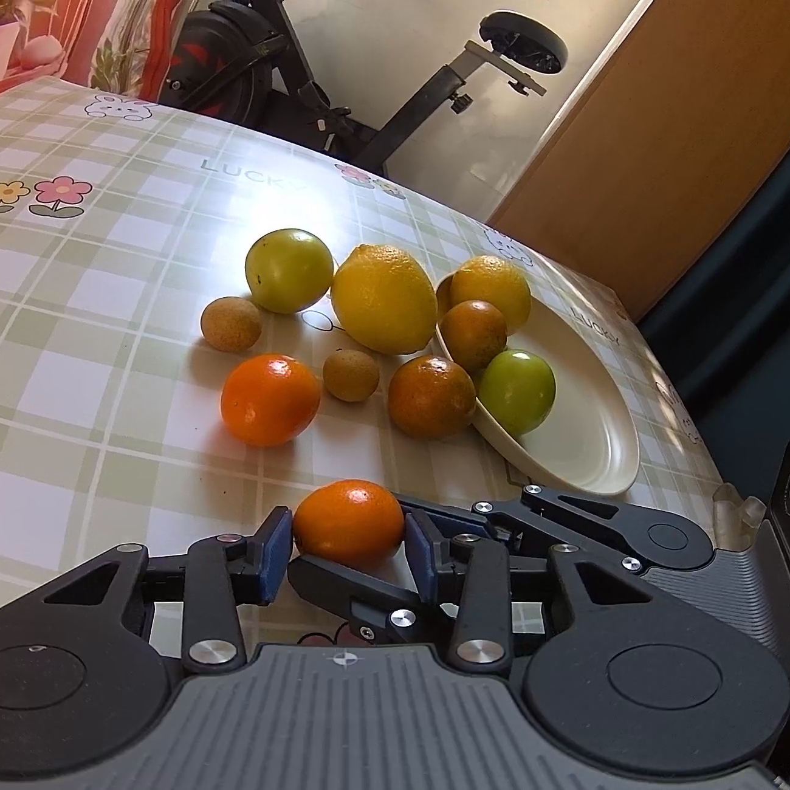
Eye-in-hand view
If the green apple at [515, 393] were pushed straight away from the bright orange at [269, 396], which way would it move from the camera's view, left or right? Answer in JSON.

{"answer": "right"}

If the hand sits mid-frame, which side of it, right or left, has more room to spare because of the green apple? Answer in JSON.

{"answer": "left"}

